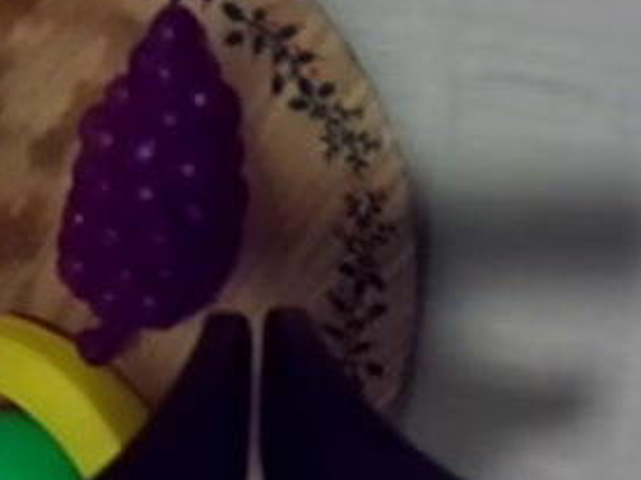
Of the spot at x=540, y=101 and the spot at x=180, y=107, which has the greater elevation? spot at x=180, y=107
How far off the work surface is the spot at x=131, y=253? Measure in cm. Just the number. 5.1
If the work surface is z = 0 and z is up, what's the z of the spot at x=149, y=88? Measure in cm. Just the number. 4.3
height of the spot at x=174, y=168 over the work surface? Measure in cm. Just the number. 4.6
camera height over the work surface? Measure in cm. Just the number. 34.9
